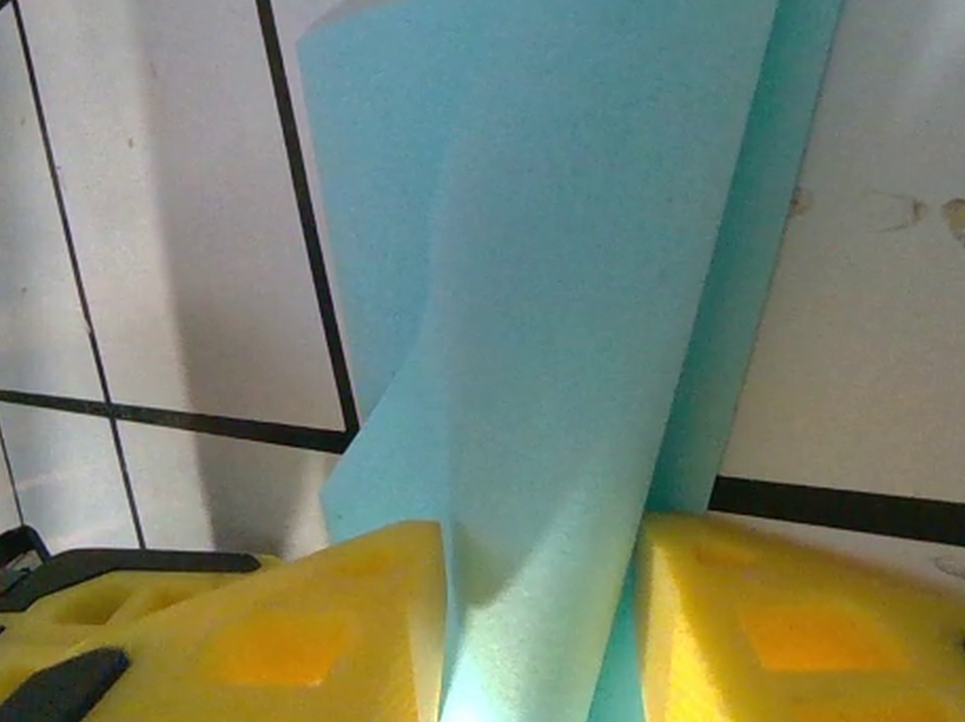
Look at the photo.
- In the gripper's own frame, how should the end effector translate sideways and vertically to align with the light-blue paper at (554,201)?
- 1 mm to the right, 41 mm up.
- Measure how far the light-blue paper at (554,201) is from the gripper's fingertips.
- 41 mm.
